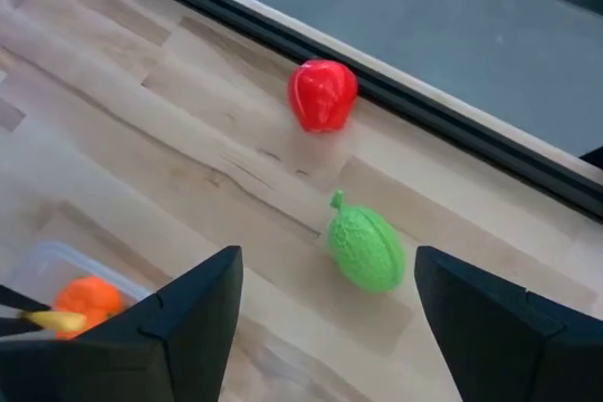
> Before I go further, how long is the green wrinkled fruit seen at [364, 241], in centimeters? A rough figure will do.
7
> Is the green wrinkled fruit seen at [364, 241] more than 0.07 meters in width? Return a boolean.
False
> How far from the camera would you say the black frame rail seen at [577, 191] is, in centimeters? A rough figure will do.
28
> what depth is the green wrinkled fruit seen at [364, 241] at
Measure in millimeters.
263
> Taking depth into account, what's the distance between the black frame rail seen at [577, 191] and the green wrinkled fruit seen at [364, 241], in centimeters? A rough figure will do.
18
